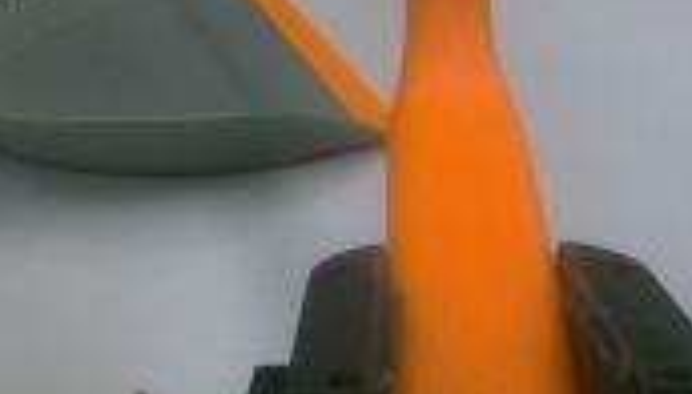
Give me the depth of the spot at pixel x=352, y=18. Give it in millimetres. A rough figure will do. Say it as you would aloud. three hundred forty-four millimetres
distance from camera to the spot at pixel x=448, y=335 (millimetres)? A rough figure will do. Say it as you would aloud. eighty-nine millimetres
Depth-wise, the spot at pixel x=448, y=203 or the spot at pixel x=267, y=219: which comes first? the spot at pixel x=448, y=203
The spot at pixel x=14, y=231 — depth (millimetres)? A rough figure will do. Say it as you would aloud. two hundred forty-eight millimetres
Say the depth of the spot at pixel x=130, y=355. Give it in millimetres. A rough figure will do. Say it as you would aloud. two hundred eleven millimetres
